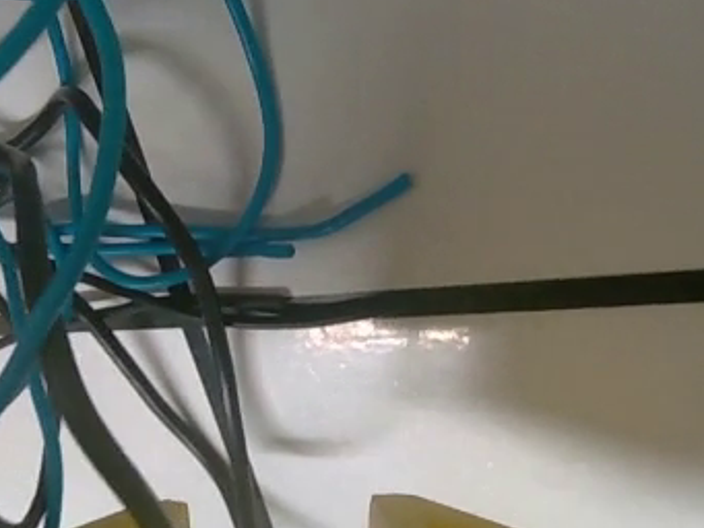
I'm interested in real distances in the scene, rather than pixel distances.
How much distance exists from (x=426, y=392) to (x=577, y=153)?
38mm

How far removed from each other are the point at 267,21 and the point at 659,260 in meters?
0.05

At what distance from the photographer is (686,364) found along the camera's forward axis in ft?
0.31

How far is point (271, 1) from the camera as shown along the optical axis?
94 mm

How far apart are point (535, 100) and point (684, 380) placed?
36 millimetres

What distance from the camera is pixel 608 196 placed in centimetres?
9.0

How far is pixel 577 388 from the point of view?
10.1 cm

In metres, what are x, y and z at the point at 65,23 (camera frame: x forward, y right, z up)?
(0.106, -0.039, 0.033)

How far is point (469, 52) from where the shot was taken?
88mm

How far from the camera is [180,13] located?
3.89 inches

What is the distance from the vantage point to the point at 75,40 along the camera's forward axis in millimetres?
107

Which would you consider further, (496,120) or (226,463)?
(226,463)

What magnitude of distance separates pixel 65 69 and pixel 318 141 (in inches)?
1.49

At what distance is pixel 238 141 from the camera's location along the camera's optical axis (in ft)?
0.34

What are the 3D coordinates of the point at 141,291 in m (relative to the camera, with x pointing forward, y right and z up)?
(0.119, -0.031, -0.004)

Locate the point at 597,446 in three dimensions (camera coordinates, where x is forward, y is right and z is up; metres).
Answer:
(0.103, 0.029, -0.022)

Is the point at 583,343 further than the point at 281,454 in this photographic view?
No

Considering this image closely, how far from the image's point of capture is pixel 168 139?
0.11 metres

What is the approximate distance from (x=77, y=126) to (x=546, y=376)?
70mm

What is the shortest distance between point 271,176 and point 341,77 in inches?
0.64
